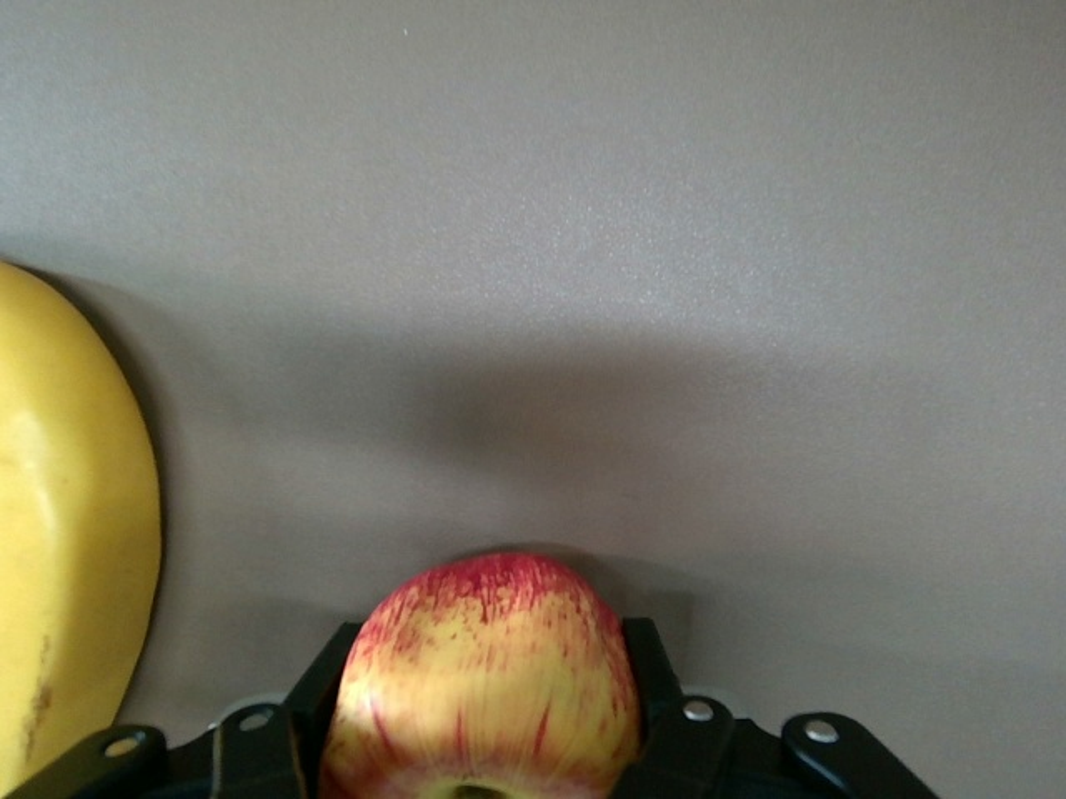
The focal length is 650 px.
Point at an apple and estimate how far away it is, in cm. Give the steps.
Pixel: (490, 689)
Opposite edges: (342, 675), (632, 675)
Apparent size = 632 - 342 = 290 px
True size ≈ 5.7 cm
Distance = focal length × true size / apparent size = 650 × 5.7 / 290 = 12.8 cm
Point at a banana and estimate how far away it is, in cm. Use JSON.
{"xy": [79, 478], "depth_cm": 14.8}
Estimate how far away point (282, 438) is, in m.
0.17
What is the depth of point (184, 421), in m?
0.17
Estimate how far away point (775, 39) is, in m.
0.15
